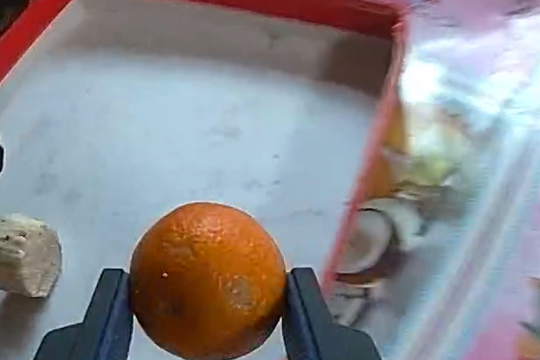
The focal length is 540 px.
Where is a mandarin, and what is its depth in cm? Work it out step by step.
Position in the image: (207, 270)
Edge pixels: (130, 282), (285, 282)
Size in the image = 285 - 130 = 155 px
True size: about 3.3 cm
Depth = focal length * true size / size in the image = 540 * 3.3 / 155 = 11.5 cm
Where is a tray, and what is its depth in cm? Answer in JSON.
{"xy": [134, 97], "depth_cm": 26.9}
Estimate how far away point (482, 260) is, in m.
0.174
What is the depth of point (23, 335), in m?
0.194
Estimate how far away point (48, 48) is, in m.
0.306
